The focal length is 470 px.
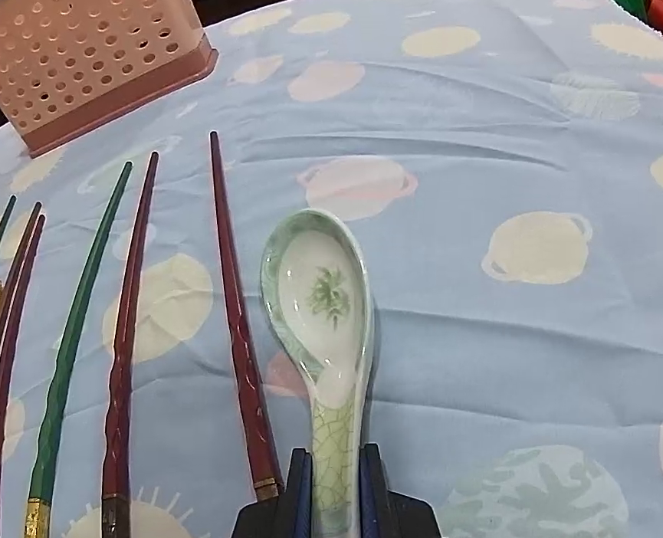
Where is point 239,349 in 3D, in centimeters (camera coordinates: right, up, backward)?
(-3.2, -2.7, -15.9)

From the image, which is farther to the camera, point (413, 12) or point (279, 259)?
point (413, 12)

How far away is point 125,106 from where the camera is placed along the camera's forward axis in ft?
1.136

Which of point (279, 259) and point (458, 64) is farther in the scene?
point (458, 64)

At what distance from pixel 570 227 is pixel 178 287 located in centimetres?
15.4

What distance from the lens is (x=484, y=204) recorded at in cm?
17.7

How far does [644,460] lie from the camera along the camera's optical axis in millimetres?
101

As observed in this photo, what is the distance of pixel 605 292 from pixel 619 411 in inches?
1.70

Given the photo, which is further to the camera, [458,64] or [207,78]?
[207,78]

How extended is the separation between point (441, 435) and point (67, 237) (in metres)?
0.228

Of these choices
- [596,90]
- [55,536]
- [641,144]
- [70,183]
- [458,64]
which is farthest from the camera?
[70,183]

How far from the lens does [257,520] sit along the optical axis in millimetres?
77

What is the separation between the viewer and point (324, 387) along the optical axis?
0.136 meters

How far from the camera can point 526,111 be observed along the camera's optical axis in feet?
0.697

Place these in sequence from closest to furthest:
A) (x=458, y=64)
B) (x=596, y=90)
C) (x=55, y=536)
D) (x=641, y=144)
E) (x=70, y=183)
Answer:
(x=55, y=536) < (x=641, y=144) < (x=596, y=90) < (x=458, y=64) < (x=70, y=183)

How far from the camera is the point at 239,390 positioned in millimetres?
148

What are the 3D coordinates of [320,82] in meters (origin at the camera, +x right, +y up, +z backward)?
(-0.007, 0.116, -0.279)

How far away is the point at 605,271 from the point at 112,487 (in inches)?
7.19

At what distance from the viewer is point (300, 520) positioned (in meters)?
0.078

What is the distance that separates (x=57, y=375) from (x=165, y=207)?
0.099 metres

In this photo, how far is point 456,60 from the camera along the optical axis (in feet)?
0.860

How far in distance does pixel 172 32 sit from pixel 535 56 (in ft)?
0.831

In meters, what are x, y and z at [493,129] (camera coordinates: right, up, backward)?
(0.074, 0.067, -0.208)
